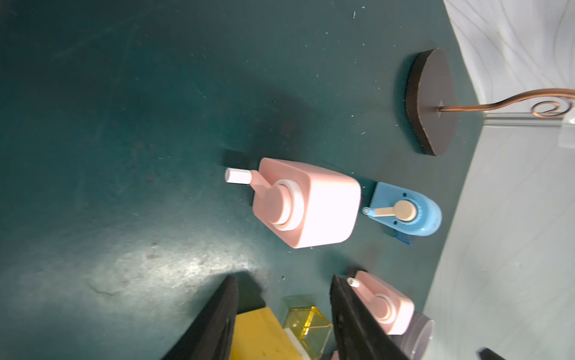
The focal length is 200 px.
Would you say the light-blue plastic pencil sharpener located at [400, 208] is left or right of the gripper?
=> right
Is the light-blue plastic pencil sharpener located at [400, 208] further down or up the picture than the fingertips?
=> up
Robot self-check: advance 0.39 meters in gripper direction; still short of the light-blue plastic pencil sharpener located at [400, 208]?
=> nope
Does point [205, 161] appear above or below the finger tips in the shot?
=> above
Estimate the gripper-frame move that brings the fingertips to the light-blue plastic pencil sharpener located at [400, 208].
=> 0.159 meters right, then 0.074 meters down, then 0.167 meters forward
